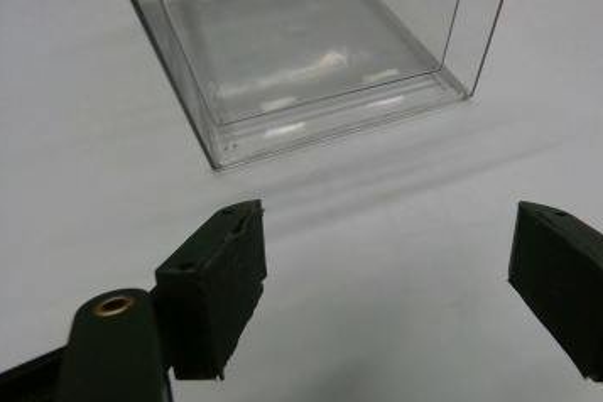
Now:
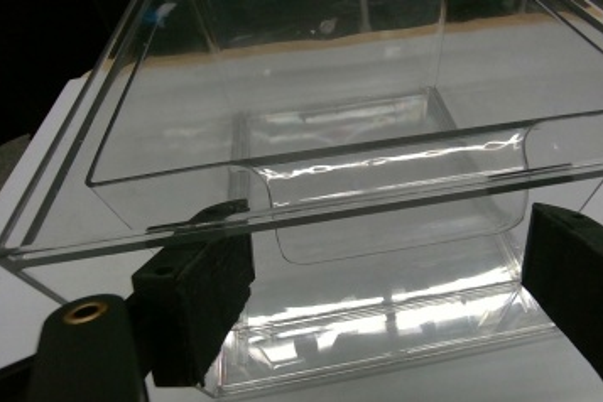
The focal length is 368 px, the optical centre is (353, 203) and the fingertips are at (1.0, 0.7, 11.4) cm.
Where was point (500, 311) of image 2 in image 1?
[425, 93]
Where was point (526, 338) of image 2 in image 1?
[445, 105]
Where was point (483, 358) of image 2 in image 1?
[417, 119]
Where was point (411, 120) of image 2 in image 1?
out of view
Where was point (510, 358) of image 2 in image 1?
[436, 117]
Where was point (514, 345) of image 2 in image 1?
[436, 112]
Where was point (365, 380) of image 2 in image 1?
[332, 143]
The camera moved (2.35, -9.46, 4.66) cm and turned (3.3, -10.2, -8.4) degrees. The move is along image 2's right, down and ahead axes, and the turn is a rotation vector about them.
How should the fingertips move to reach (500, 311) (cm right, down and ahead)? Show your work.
Match in image 1: (425, 93)
Lens distortion: small
Corrected for the turn = (425, 93) rotated by (-3.3, 10.2, 8.4) degrees = (509, 127)
Shift in y = 127 - 311 = -184 px
Pixels from centre = 127 - 203 = -76 px
Depth = (focal length × move down - pixels from centre × move ahead) / shift = (368 × (-9.46) - (-76) × 4.66) / (-184) = (-3481.28 - (-354.16)) / (-184) = -3127.12 / (-184) = 17.0 cm
Right of the camera ≈ 6.9 cm
Down from the camera ≈ 5.1 cm
From the fingertips = (right, down, depth) - fingertips = (6.9, 5.1, 17.0) - (1.0, 0.7, 11.4) = (5.9, 4.4, 5.6) cm
Would closing now pinch that exact spot? no
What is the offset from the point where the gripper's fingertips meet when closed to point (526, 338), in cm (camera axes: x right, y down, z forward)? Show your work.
Match in image 1: (445, 105)
Lens distortion: small
Corrected for the turn = (445, 105) rotated by (-3.3, 10.2, 8.4) degrees = (530, 142)
Shift in y = 142 - 338 = -196 px
Pixels from centre = 142 - 203 = -61 px
Depth = (focal length × move down - pixels from centre × move ahead) / shift = (368 × (-9.46) - (-61) × 4.66) / (-196) = (-3481.28 - (-284.26)) / (-196) = -3197.02 / (-196) = 16.3 cm
Right of the camera = (x - centre x) × depth / focal length = (526 - 353) × 16.3 / 368 = 7.7 cm
Down from the camera = (y - centre y) × depth / focal length = (338 - 203) × 16.3 / 368 = 6.0 cm
From the fingertips = (right, down, depth) - fingertips = (7.7, 6.0, 16.3) - (1.0, 0.7, 11.4) = (6.7, 5.3, 4.9) cm
Would closing now pinch that exact spot? no
